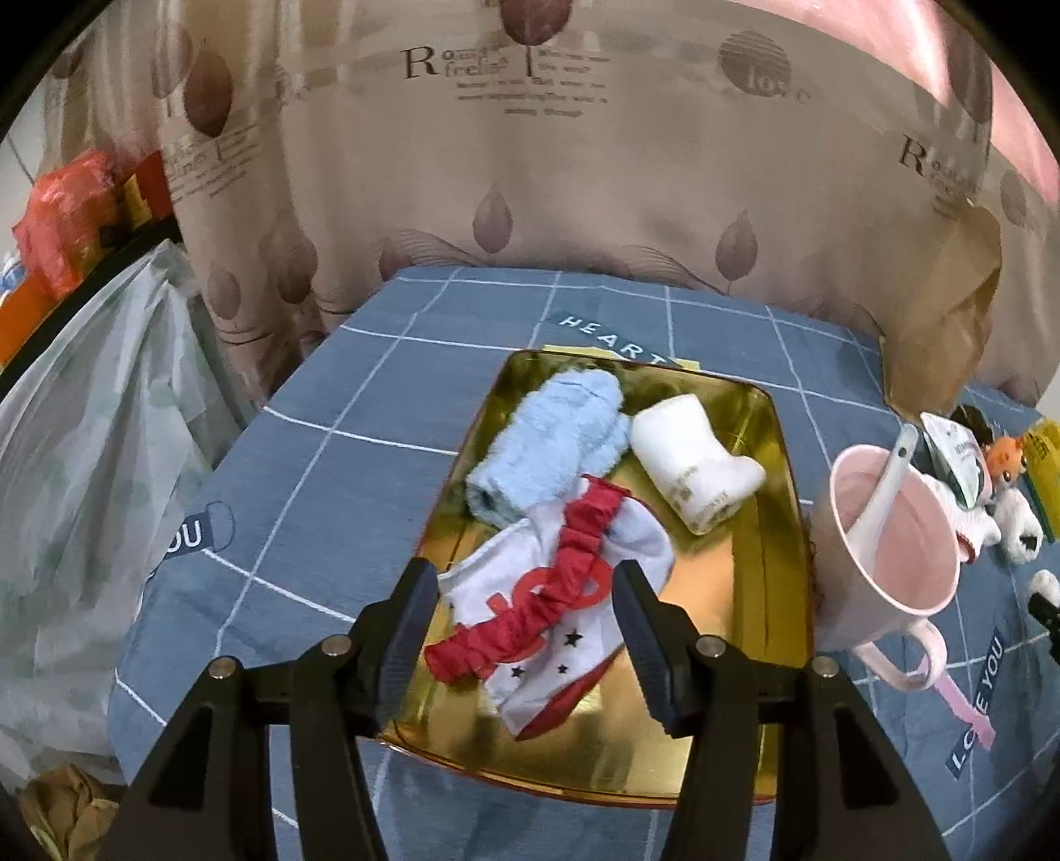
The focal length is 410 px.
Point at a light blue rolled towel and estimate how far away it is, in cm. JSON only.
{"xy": [550, 444], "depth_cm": 21.9}
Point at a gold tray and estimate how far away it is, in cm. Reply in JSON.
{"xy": [762, 597], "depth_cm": 18.6}
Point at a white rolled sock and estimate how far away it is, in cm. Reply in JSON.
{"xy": [696, 464], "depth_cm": 21.2}
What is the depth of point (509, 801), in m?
0.130
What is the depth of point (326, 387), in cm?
31.2
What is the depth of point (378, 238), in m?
0.460
